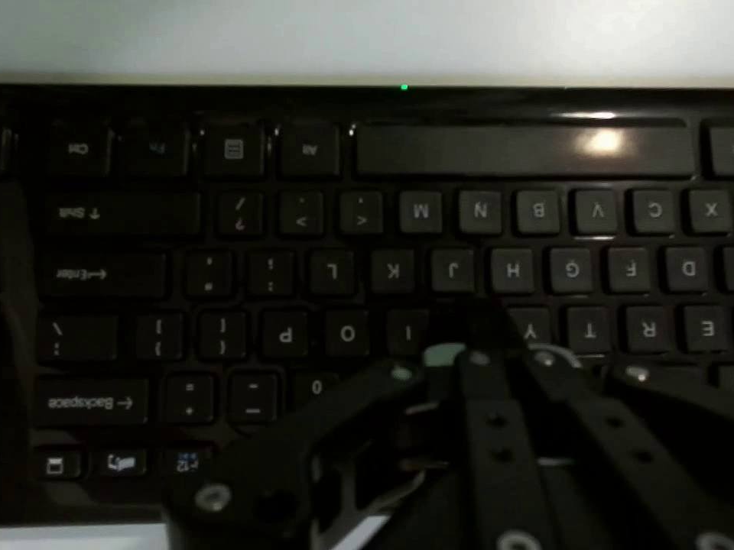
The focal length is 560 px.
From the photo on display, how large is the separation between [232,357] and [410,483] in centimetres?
7.2

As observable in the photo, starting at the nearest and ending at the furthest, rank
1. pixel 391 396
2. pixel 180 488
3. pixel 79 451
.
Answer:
pixel 180 488 < pixel 391 396 < pixel 79 451

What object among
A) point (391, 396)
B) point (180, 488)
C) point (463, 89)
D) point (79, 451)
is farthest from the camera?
point (463, 89)

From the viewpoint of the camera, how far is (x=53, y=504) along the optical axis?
6.47 inches

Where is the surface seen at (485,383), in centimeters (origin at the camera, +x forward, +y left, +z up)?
(11.7, -2.5, -2.3)

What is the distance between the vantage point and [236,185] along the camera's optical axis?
178 millimetres

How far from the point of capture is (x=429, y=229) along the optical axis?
0.175 m

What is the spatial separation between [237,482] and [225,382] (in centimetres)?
8.5

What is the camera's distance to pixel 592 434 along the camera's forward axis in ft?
0.306

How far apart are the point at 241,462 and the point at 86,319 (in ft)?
0.330

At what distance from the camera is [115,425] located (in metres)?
0.166

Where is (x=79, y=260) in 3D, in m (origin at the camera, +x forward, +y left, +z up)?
(0.171, 0.087, 0.005)

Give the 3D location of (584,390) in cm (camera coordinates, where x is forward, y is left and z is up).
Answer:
(11.4, -4.4, -2.4)

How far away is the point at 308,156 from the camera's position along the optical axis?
0.177 meters

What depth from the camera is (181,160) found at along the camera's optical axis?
17.6 centimetres

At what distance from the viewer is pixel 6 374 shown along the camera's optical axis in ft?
0.549

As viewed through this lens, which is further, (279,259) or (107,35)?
(107,35)

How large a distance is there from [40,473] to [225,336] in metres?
0.065

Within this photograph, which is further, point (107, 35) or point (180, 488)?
point (107, 35)

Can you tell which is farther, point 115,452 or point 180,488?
point 115,452

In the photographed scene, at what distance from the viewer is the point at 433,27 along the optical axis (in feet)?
0.653

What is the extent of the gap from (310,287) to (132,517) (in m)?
0.085
